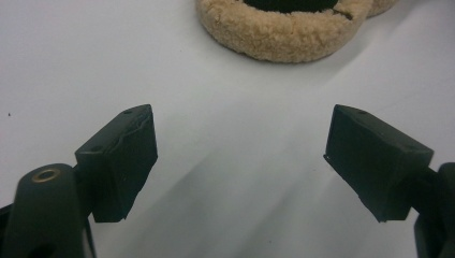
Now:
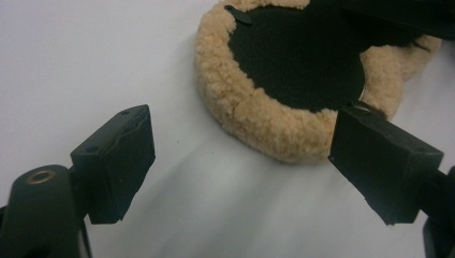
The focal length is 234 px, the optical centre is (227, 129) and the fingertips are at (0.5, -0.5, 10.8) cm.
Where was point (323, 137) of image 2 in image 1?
[290, 29]
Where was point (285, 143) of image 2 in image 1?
[259, 35]
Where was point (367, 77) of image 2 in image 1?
out of view
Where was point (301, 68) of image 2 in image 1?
out of view
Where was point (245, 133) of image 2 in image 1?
[230, 35]
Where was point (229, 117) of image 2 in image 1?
[217, 25]
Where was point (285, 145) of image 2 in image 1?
[259, 37]
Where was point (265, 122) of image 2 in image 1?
[241, 18]
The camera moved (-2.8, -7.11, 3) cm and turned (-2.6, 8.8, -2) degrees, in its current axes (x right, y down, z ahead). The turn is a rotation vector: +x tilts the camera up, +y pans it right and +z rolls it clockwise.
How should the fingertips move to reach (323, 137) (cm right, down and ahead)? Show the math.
In image 1: (290, 29)
Lens distortion: small
Corrected for the turn = (290, 29) rotated by (2.6, -8.8, 2) degrees = (257, 21)
Shift in y = 21 - 137 = -116 px
Pixels from centre = 21 - 129 = -108 px
Depth = (focal length * move down - pixels from centre * move ahead) / shift = (234 * (-7.11) - (-108) * 3) / (-116) = (-1663.74 - (-324)) / (-116) = -1339.74 / (-116) = 11.5 cm
Right of the camera = (x - centre x) * depth / focal length = (323 - 227) * 11.5 / 234 = 4.7 cm
Down from the camera = (y - centre y) * depth / focal length = (137 - 129) * 11.5 / 234 = 0.4 cm
From the fingertips = (right, down, depth) - fingertips = (4.7, 0.4, 11.5) - (0.5, -0.5, 10.8) = (4.2, 0.9, 0.7) cm
Between the fingers? maybe
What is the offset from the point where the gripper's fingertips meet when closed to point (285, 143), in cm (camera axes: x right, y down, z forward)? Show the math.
In image 1: (259, 35)
Lens distortion: small
Corrected for the turn = (259, 35) rotated by (2.6, -8.8, 2) degrees = (227, 24)
Shift in y = 24 - 143 = -119 px
Pixels from centre = 24 - 129 = -105 px
Depth = (focal length * move down - pixels from centre * move ahead) / shift = (234 * (-7.11) - (-105) * 3) / (-119) = (-1663.74 - (-315)) / (-119) = -1348.74 / (-119) = 11.3 cm
Right of the camera = (x - centre x) * depth / focal length = (285 - 227) * 11.3 / 234 = 2.8 cm
Down from the camera = (y - centre y) * depth / focal length = (143 - 129) * 11.3 / 234 = 0.7 cm
From the fingertips = (right, down, depth) - fingertips = (2.8, 0.7, 11.3) - (0.5, -0.5, 10.8) = (2.3, 1.2, 0.5) cm
Between the fingers? maybe
